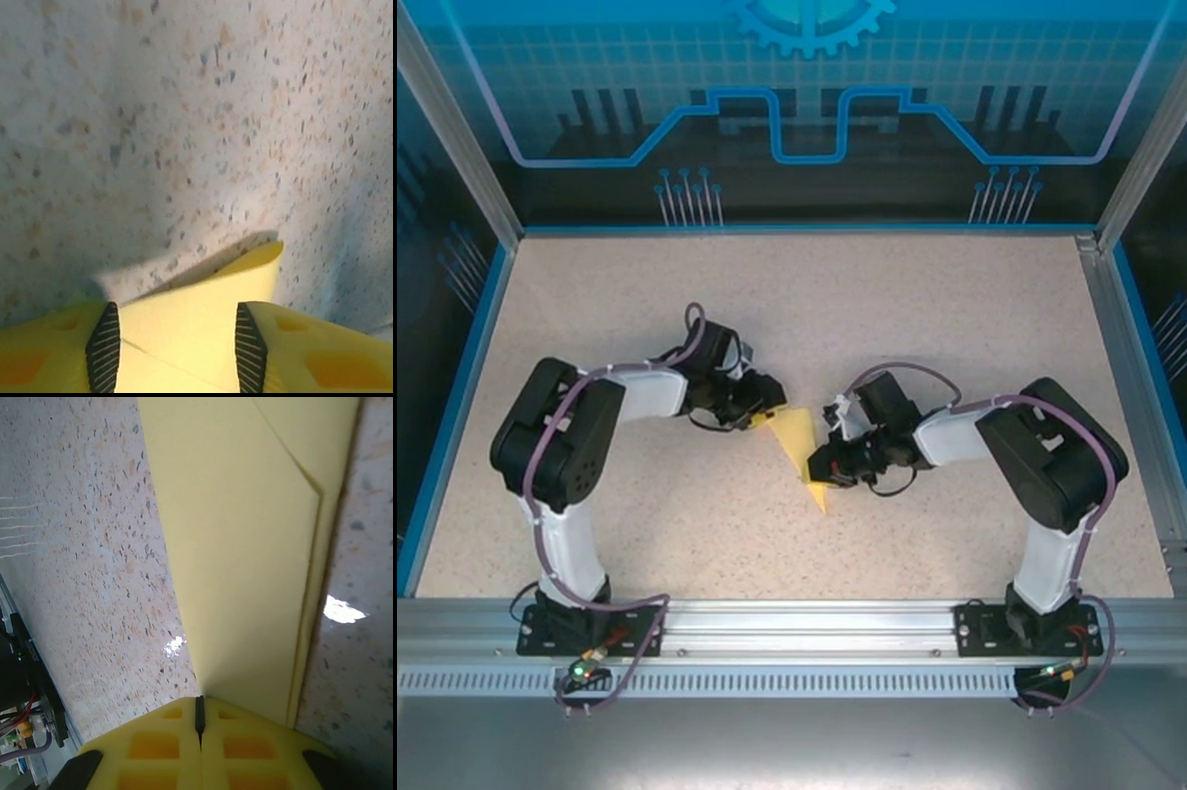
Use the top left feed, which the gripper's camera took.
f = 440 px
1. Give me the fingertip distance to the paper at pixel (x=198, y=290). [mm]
21 millimetres
